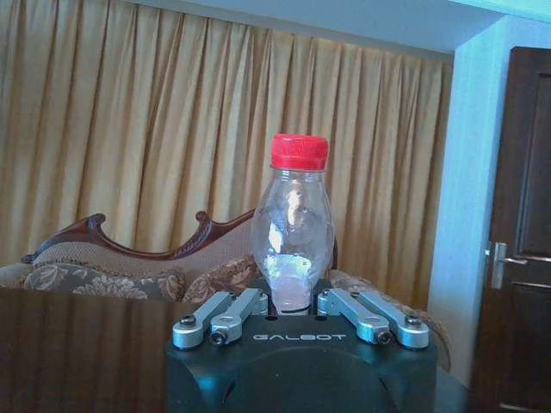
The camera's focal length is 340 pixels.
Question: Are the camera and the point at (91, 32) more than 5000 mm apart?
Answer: No

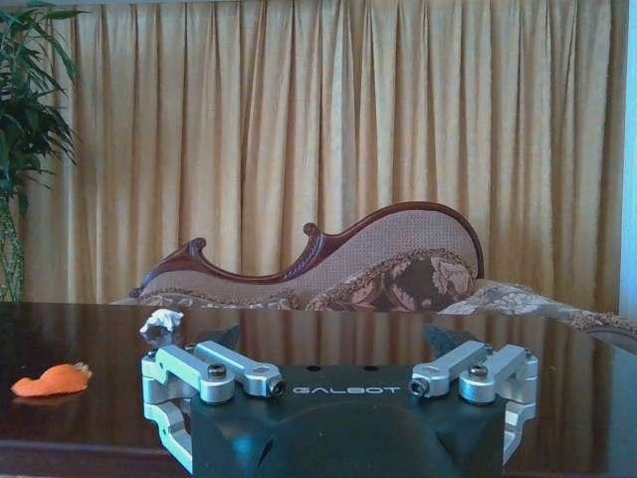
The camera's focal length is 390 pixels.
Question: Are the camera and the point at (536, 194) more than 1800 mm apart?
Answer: Yes

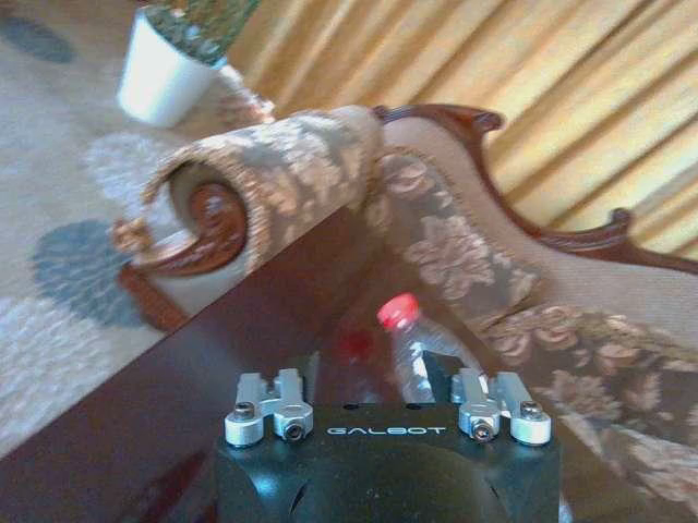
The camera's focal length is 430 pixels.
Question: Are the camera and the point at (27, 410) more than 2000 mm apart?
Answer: No

